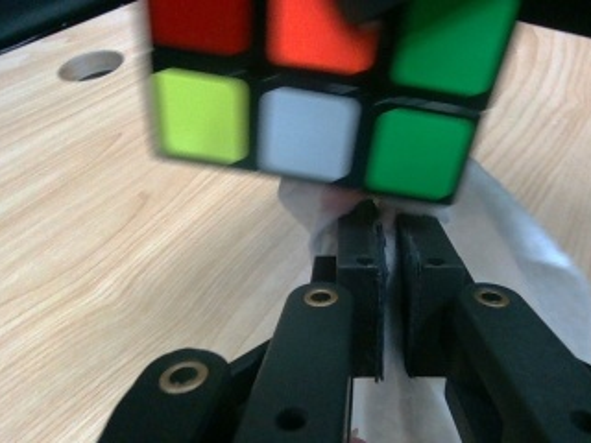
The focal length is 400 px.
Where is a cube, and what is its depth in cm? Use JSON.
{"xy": [322, 93], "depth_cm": 10.1}
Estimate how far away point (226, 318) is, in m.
0.168
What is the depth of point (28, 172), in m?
0.234
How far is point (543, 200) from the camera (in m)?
0.205
